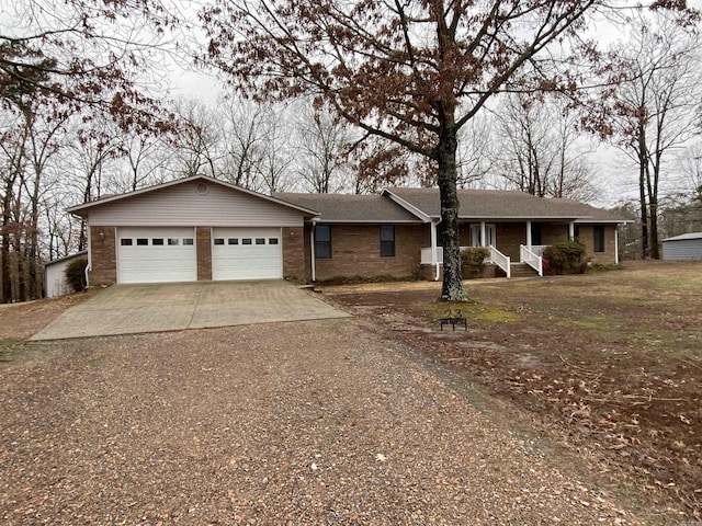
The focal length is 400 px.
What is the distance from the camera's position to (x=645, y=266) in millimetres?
21562

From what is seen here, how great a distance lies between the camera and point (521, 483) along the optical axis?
2.49 meters

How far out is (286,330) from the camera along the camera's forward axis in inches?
275

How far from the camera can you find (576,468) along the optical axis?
2686mm

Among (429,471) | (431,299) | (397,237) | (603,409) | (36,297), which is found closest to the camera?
(429,471)

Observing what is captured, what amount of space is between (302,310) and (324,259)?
811 centimetres

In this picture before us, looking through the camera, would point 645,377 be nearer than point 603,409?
No

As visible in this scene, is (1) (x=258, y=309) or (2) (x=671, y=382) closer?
(2) (x=671, y=382)

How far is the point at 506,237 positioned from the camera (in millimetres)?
19703

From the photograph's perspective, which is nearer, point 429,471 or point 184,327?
point 429,471

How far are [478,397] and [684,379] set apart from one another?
2.28 m

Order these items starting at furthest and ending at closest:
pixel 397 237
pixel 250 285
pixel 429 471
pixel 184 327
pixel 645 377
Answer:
pixel 397 237 > pixel 250 285 > pixel 184 327 > pixel 645 377 > pixel 429 471

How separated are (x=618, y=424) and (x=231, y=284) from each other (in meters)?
12.4

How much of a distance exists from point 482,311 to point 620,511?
6.48m

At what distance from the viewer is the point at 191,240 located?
47.8 ft

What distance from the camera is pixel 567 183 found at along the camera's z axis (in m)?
32.2

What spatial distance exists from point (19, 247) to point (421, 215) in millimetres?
25863

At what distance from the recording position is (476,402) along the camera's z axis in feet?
12.4

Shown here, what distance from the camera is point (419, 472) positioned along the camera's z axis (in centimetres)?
262

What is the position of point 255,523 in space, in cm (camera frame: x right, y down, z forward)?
(-51, 139, 215)

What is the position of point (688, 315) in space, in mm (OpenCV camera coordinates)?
(6648, 1027, 7918)

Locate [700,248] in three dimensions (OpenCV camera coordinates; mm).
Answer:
(24284, -1029, 27922)

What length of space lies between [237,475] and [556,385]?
10.7ft
